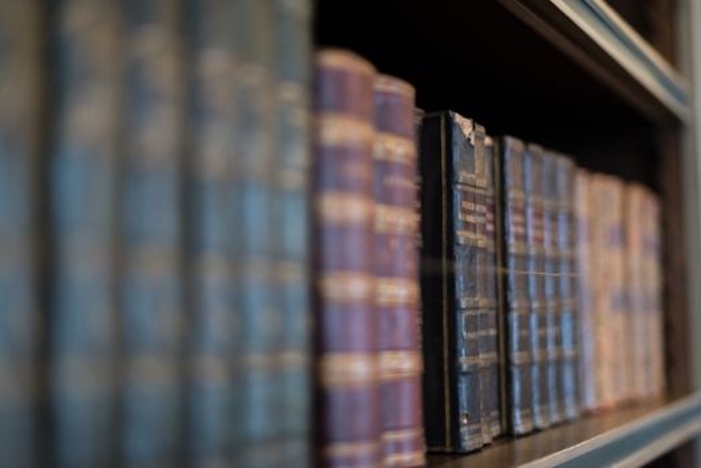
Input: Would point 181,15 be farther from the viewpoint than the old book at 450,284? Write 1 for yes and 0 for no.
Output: 0
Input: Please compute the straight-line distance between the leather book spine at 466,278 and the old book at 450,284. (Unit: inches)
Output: 0.6
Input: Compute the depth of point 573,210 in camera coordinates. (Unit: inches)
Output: 43.0
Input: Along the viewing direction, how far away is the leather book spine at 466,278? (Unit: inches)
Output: 34.8
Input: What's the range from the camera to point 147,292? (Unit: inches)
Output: 23.8
